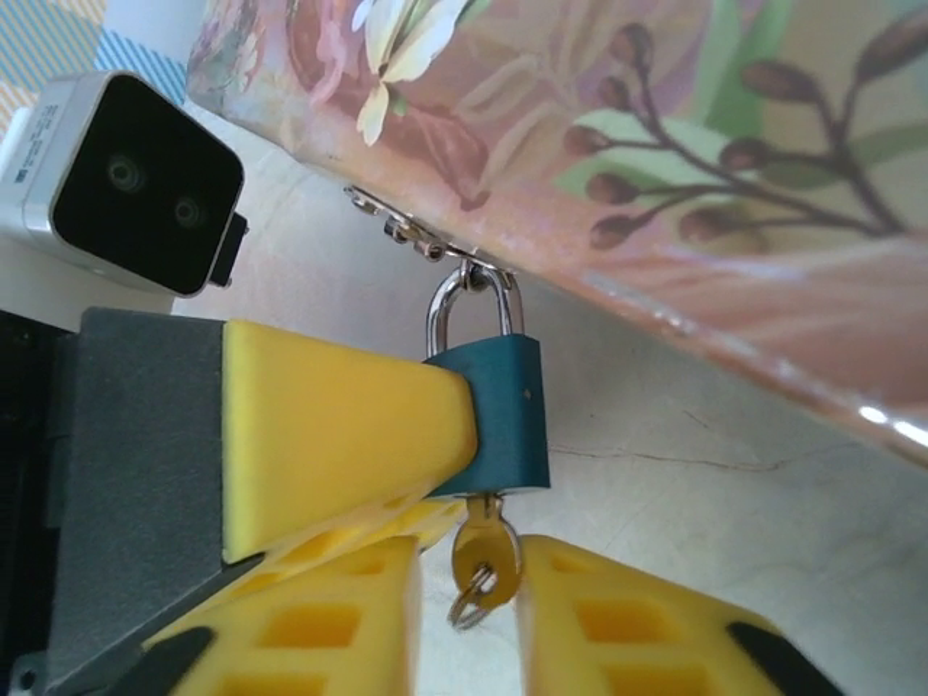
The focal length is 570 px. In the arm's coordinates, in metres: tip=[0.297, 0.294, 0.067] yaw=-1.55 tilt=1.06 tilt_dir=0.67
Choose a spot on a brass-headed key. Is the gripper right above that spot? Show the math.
Brass-headed key: at (486, 556)
Where the gripper would land: (466, 564)
Error right in the picture ≈ 0.005 m
Error up in the picture ≈ 0.002 m
Picture right, in the arm's axes = (cos(yaw), sin(yaw)) = (cos(-1.55), sin(-1.55)) = (0.021, -1.000)
Picture up, in the arm's axes = (-sin(yaw), cos(yaw)) = (1.000, 0.021)
Move = error right × picture right + error up × picture up = 0.005 × (0.021, -1.000) + 0.002 × (1.000, 0.021) = (0.002, -0.005) m
Goal = tip + move = (0.297, 0.294) + (0.002, -0.005) = (0.299, 0.289) m
Distance to move = √(0.002² + (-0.005)²) = 0.005 m
Lined up (within 0.02 m)? 0.005 < 0.02, so yes
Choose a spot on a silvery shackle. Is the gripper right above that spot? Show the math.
Silvery shackle: at (437, 312)
Where the gripper would land: (466, 564)
Error right in the picture ≈ -0.005 m
Error up in the picture ≈ 0.045 m
Picture right, in the arm's axes = (cos(yaw), sin(yaw)) = (cos(-1.55), sin(-1.55)) = (0.021, -1.000)
Picture up, in the arm's axes = (-sin(yaw), cos(yaw)) = (1.000, 0.021)
Move = error right × picture right + error up × picture up = -0.005 × (0.021, -1.000) + 0.045 × (1.000, 0.021) = (0.045, 0.006) m
Goal = tip + move = (0.297, 0.294) + (0.045, 0.006) = (0.342, 0.300) m
Distance to move = √(0.045² + 0.006²) = 0.045 m
Lined up (within 0.02 m)? 0.045 ≥ 0.02, so no
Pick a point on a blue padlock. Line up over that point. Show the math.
Blue padlock: at (500, 413)
Where the gripper would land: (466, 564)
Error right in the picture ≈ 0.011 m
Error up in the picture ≈ 0.023 m
Picture right, in the arm's axes = (cos(yaw), sin(yaw)) = (cos(-1.55), sin(-1.55)) = (0.021, -1.000)
Picture up, in the arm's axes = (-sin(yaw), cos(yaw)) = (1.000, 0.021)
Move = error right × picture right + error up × picture up = 0.011 × (0.021, -1.000) + 0.023 × (1.000, 0.021) = (0.023, -0.011) m
Goal = tip + move = (0.297, 0.294) + (0.023, -0.011) = (0.320, 0.283) m
Distance to move = √(0.023² + (-0.011)²) = 0.025 m
Lined up already (within 0.02 m)? 0.025 ≥ 0.02, so no
